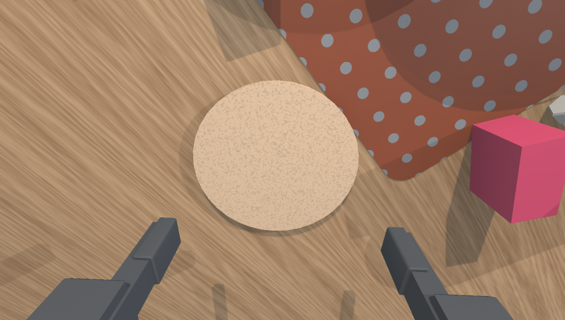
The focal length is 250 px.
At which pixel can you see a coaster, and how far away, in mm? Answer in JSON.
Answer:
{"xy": [276, 155], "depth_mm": 138}

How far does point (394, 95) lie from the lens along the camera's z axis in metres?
0.127

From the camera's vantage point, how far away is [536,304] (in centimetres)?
19.5

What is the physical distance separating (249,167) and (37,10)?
119mm

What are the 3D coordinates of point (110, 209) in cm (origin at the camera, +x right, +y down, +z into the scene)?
(-11.0, 3.1, 16.0)

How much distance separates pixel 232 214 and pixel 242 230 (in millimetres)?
18

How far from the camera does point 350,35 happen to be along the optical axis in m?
0.115

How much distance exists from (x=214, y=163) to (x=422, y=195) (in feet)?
0.411

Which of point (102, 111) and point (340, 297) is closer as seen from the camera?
point (102, 111)

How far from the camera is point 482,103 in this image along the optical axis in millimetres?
128

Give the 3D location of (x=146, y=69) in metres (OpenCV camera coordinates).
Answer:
(-0.067, -0.044, 0.123)

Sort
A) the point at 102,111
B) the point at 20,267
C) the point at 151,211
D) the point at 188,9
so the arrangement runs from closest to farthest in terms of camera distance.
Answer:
1. the point at 188,9
2. the point at 102,111
3. the point at 151,211
4. the point at 20,267

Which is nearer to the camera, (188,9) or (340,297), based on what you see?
(188,9)

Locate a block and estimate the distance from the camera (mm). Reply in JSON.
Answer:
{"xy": [518, 167], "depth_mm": 110}

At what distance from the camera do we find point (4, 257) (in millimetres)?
179

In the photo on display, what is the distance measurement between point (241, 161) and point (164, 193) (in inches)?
2.21

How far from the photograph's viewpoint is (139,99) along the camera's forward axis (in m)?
0.129

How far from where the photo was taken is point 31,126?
13.6 cm

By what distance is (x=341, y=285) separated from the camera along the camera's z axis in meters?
0.188
